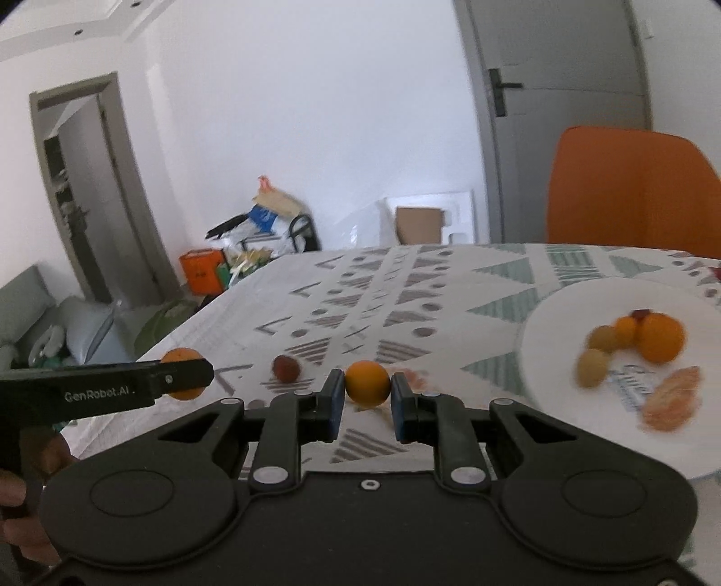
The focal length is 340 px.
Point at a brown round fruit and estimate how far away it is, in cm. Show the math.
Position in the image: (286, 368)
Endpoints: (271, 369), (301, 369)
Size in pixels = 301 − 271 = 30 px
Physical size ≈ 2.6 cm
Distance = focal length × physical size ÷ size in pixels = 340 × 2.6 ÷ 30 = 29.5 cm
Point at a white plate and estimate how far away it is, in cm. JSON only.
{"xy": [559, 316], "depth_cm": 24.0}
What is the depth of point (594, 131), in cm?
52.5
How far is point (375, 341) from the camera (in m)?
0.306
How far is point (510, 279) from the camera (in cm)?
35.7
